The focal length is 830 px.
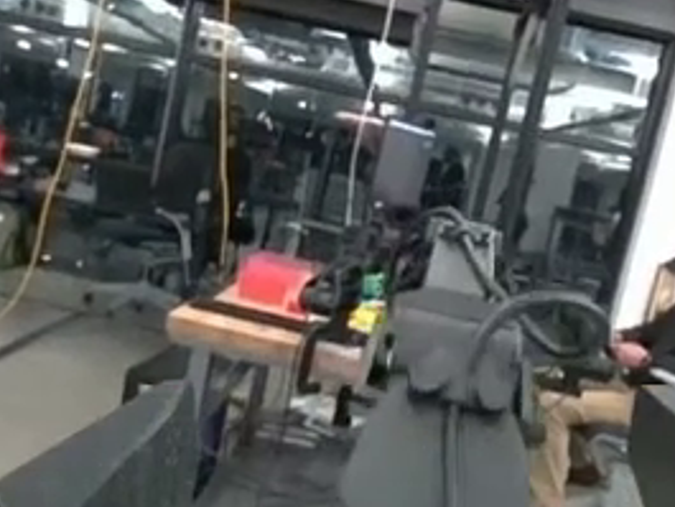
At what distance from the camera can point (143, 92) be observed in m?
4.932

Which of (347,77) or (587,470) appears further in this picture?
(347,77)

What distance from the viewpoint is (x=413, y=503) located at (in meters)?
0.276

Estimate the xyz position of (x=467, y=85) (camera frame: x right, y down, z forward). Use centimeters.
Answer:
(76.1, -97.9, 485.4)

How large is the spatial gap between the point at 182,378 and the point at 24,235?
2833 mm

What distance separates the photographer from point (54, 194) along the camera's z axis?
4.779 m

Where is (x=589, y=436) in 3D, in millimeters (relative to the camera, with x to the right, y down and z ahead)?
(993, 723, 3207)

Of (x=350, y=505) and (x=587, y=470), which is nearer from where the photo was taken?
(x=350, y=505)

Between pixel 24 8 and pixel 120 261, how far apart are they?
1.588 m

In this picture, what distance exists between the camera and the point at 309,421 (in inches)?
129.78

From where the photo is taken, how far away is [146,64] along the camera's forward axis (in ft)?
16.153

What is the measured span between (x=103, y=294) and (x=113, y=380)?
115.5cm

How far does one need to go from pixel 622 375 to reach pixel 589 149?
213.8cm

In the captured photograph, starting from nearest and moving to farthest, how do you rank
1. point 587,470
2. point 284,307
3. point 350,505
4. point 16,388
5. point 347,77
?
point 350,505, point 284,307, point 587,470, point 16,388, point 347,77

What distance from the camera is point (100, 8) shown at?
4902 mm

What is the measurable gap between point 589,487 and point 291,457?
1239 mm

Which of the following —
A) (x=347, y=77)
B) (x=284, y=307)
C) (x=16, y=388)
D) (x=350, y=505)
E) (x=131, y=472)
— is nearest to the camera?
(x=131, y=472)

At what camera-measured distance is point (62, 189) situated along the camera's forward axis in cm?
479.3

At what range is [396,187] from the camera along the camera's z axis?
339.5cm

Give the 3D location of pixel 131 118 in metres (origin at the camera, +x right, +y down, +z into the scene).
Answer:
(-1.220, -0.795, 4.939)

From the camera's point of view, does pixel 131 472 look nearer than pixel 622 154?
Yes

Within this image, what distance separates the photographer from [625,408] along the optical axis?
307.4 cm

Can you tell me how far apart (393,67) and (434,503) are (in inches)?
186.77
